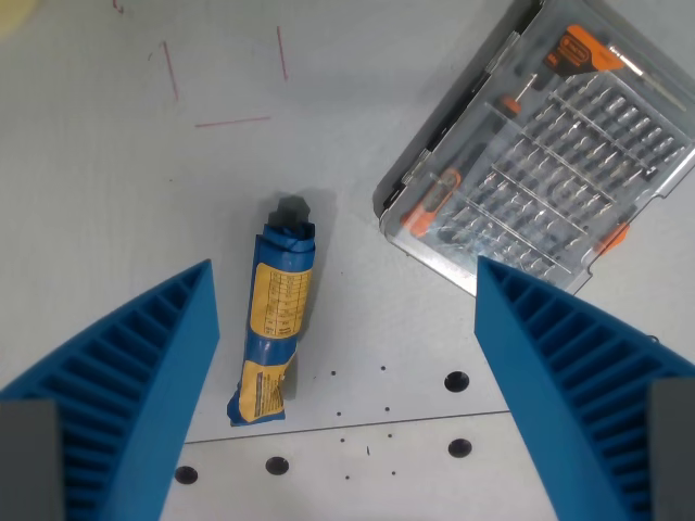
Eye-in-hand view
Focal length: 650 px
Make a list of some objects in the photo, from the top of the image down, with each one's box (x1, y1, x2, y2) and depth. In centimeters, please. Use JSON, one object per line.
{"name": "screwdriver bit set case", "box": [380, 0, 695, 295], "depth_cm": 38.4}
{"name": "blue wrapped tube", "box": [227, 223, 315, 425], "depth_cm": 39.6}

